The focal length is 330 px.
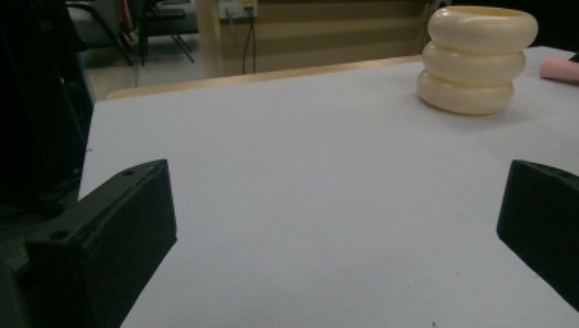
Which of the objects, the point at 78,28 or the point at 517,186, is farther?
the point at 78,28

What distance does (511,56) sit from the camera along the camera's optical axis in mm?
317

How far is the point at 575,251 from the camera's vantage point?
7.2 cm

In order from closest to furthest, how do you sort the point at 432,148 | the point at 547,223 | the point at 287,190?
the point at 547,223 → the point at 287,190 → the point at 432,148

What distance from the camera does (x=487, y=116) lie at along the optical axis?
1.154 ft

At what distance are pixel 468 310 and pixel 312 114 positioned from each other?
244 mm

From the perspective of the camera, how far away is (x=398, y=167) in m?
0.264

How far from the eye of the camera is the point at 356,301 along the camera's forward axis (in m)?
0.160

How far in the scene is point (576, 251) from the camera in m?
0.072

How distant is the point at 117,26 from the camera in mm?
2913

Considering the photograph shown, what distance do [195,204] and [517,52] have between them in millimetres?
333

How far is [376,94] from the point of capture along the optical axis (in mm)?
407

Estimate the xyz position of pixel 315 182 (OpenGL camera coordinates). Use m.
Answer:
(0.019, -0.014, -0.246)

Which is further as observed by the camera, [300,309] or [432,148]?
[432,148]

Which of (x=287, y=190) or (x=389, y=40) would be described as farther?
(x=389, y=40)

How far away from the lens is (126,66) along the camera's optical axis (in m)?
3.033

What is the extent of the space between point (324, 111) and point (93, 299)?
320 mm

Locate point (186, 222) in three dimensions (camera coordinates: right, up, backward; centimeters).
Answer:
(-6.4, -3.7, -20.8)

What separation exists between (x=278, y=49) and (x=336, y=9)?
0.336 meters

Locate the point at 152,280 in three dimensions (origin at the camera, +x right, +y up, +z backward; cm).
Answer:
(-7.0, -6.0, -17.0)

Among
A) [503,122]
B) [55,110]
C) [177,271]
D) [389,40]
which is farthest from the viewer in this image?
[389,40]

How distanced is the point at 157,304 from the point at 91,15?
3219 millimetres

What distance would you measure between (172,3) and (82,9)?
77.8cm
